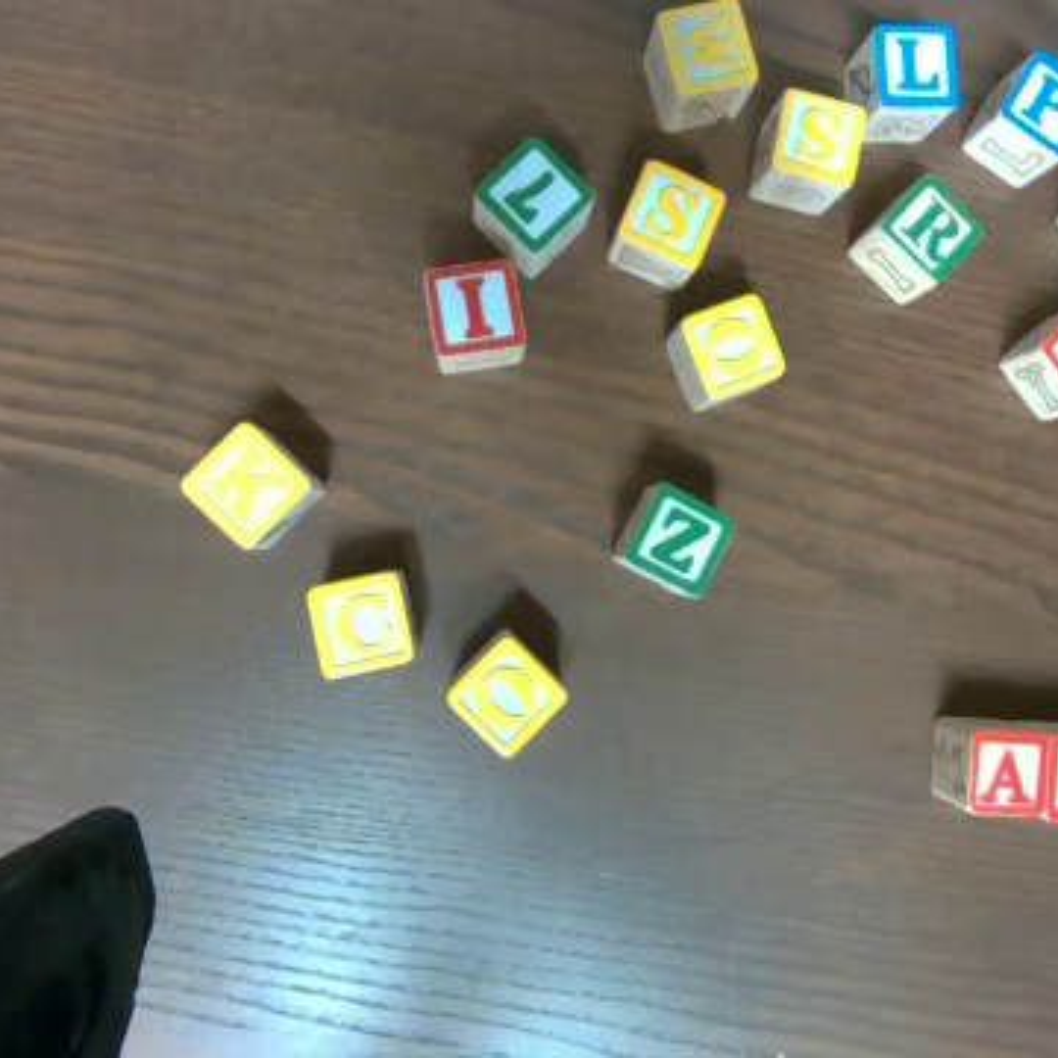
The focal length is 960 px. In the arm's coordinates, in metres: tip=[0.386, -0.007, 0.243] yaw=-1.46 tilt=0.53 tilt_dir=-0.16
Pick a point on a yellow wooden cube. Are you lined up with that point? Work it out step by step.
Yellow wooden cube: at (504, 695)
Going straight down, the gripper lands at: (500, 665)
Error right in the image: about 0.001 m
Error up in the image: about -0.009 m
Image right, in the arm's axes = (cos(yaw), sin(yaw)) = (cos(-1.46), sin(-1.46)) = (0.111, -0.994)
Image up, in the arm's axes = (-sin(yaw), cos(yaw)) = (0.994, 0.111)
Move = error right * image right + error up * image up = 0.001 * (0.111, -0.994) + (-0.009) * (0.994, 0.111) = (-0.009, -0.002) m
New position = tip + move = (0.386, -0.007) + (-0.009, -0.002) = (0.377, -0.009) m
Distance to move = sqrt((-0.009)^2 + (-0.002)^2) = 0.009 m
Lined up (within 0.02 m)? 0.009 < 0.02, so yes
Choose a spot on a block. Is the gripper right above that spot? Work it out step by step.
Block: at (251, 486)
Going straight down, the gripper lands at: (500, 665)
Error right in the image: about -0.080 m
Error up in the image: about 0.057 m
Image right, in the arm's axes = (cos(yaw), sin(yaw)) = (cos(-1.46), sin(-1.46)) = (0.111, -0.994)
Image up, in the arm's axes = (-sin(yaw), cos(yaw)) = (0.994, 0.111)
Move = error right * image right + error up * image up = -0.080 * (0.111, -0.994) + 0.057 * (0.994, 0.111) = (0.048, 0.086) m
New position = tip + move = (0.386, -0.007) + (0.048, 0.086) = (0.434, 0.079) m
Distance to move = sqrt(0.048^2 + 0.086^2) = 0.098 m
Lined up (within 0.02 m)? 0.098 >= 0.02, so no
